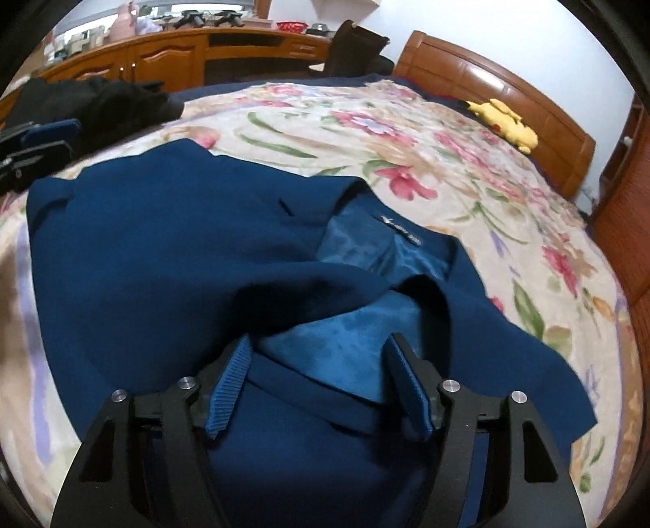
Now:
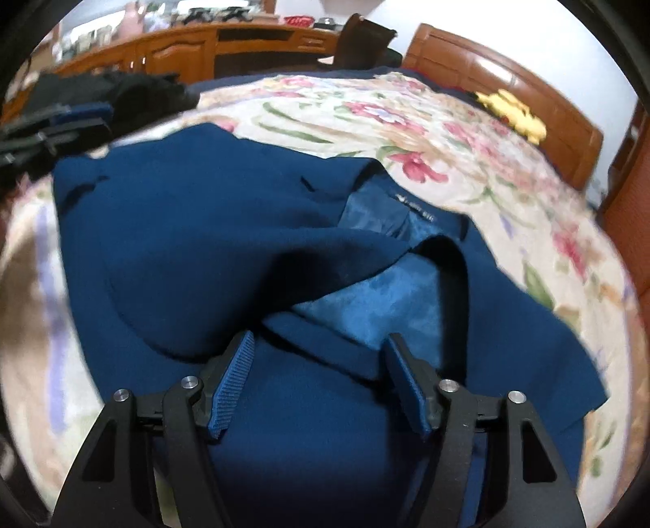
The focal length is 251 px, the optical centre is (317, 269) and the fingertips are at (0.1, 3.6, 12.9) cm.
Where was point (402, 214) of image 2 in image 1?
[387, 238]
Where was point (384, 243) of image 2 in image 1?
[362, 281]
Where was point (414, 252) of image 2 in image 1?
[395, 290]
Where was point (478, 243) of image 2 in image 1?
[465, 273]
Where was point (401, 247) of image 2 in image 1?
[381, 285]
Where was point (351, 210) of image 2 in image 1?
[331, 236]
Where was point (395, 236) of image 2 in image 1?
[376, 265]
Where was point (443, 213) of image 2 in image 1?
[430, 234]
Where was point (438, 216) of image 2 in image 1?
[426, 238]
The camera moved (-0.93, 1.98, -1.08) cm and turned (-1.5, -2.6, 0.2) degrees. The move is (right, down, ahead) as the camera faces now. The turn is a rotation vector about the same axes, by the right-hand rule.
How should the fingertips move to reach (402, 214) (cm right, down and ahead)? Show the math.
In image 1: (387, 238)
Lens distortion: too large to triangulate
Depth by eye ~ 23.7 cm
Right of the camera ~ 8.5 cm
Down from the camera ~ -5.5 cm
Offset = (right, down, depth) - fingertips = (8.5, -5.5, 23.7) - (0.1, 3.6, 12.9) = (8.4, -9.1, 10.8) cm
Between the fingers? no
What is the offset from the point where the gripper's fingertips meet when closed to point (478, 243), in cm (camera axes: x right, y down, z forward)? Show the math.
In image 1: (465, 273)
Lens distortion: too large to triangulate
Depth by eye ~ 19.9 cm
Right of the camera ~ 15.1 cm
Down from the camera ~ -2.4 cm
Offset = (right, down, depth) - fingertips = (15.1, -2.4, 19.9) - (0.1, 3.6, 12.9) = (15.0, -6.0, 7.0) cm
Between the fingers? no
